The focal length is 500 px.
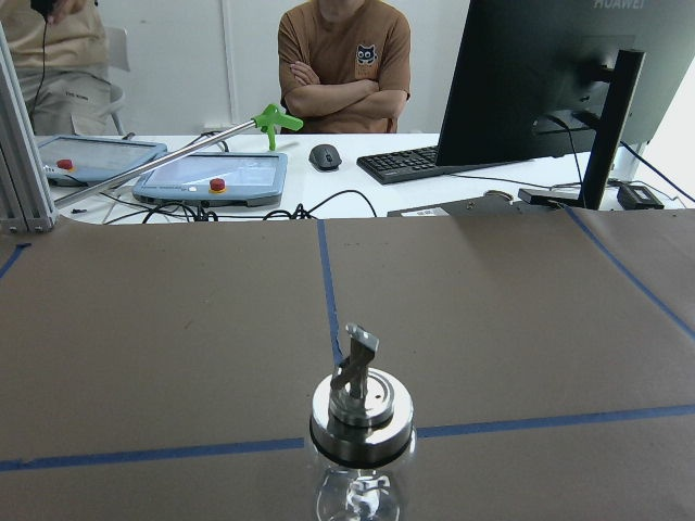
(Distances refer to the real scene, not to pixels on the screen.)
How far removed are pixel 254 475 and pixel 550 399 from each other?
0.280 m

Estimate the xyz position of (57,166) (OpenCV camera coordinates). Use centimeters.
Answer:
(-62.7, -19.8, 107.7)

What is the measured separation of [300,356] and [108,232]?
374 mm

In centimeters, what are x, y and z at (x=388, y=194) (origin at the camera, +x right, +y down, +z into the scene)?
(8.6, -14.0, 109.9)

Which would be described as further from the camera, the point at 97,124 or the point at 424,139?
the point at 97,124

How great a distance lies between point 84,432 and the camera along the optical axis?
0.425 m

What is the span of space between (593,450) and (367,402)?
0.952 feet

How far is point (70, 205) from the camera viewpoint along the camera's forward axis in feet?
3.253

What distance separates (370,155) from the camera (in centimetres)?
124.6

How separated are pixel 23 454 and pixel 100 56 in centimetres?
155.8

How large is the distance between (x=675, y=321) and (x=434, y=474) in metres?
0.378

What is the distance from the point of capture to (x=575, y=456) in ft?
1.392

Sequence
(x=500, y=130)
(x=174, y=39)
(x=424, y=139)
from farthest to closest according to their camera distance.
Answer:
(x=174, y=39) → (x=424, y=139) → (x=500, y=130)

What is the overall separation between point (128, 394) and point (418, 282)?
1.151 feet

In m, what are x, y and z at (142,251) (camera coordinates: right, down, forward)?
(-0.276, -0.010, 0.673)

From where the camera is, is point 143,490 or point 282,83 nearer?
point 143,490

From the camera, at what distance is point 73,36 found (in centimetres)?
153.1

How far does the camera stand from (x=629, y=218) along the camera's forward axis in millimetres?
806

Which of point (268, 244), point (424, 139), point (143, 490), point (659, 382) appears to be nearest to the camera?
point (143, 490)

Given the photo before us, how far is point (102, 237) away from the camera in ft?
2.290

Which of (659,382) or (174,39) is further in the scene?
(174,39)

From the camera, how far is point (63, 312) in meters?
0.559

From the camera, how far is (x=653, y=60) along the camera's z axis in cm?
90.0
